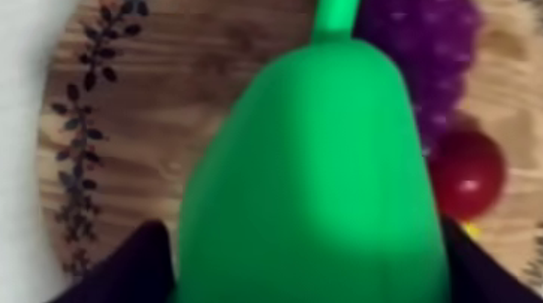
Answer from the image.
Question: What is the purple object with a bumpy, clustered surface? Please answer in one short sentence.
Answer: It appears to be a bunch of purple grapes.

Question: Give me the range from the camera to the spot at column 169, row 38. A rough figure will do.
Answer: 10 in.

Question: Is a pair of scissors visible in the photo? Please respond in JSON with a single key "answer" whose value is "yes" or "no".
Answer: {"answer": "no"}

Question: Estimate how far from the lens the round wooden board at column 189, row 47 is. A rough figure will do.
Answer: 10 in.

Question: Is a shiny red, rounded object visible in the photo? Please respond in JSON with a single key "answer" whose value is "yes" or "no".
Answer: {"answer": "yes"}

